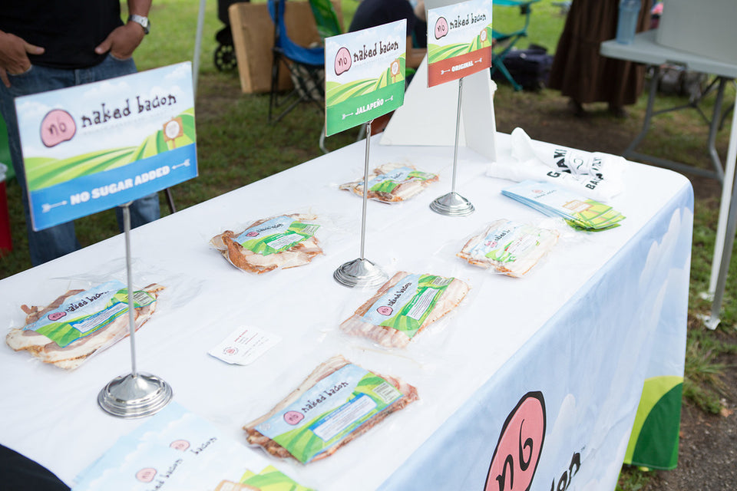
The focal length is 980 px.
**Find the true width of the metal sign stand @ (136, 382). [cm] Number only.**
8.1

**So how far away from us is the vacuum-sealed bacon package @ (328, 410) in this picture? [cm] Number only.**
115.1

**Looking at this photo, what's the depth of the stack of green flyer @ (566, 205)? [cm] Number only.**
158.9

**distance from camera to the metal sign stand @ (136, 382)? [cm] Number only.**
117.4

